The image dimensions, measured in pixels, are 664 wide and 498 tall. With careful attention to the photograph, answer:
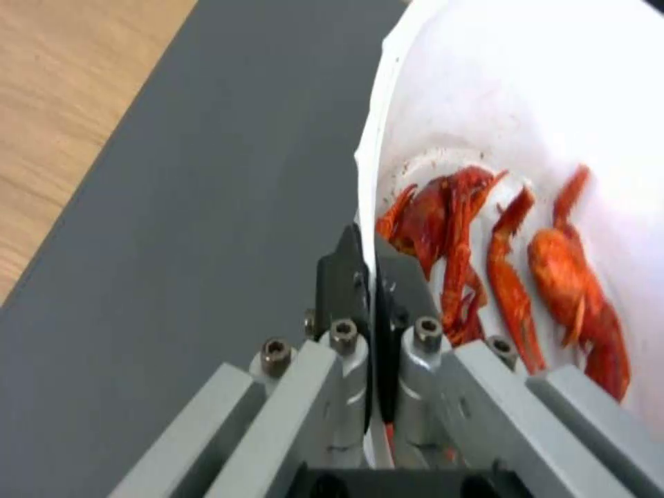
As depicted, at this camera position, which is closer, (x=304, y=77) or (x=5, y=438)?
(x=5, y=438)

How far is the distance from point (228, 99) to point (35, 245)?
128 millimetres

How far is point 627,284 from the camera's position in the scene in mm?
204

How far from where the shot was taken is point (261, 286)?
0.194 metres

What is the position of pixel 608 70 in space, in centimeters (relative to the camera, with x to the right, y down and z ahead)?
(15.8, -7.6, 18.8)

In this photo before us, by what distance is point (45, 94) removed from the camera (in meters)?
0.209

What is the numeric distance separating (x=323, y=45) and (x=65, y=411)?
0.797 ft

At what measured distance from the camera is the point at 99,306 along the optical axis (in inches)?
6.86

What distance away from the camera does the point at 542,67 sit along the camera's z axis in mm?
197

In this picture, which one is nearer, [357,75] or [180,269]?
[180,269]

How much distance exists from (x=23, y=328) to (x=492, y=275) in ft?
0.854

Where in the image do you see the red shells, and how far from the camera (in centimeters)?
[508,283], 20.8 centimeters

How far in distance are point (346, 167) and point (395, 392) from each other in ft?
0.487

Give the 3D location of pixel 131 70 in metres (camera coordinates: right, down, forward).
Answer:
(-0.136, -0.090, 0.225)

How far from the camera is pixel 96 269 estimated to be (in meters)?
0.180

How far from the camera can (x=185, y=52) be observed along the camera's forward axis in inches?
9.34

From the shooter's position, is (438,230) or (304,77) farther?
(304,77)

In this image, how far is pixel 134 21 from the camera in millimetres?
239
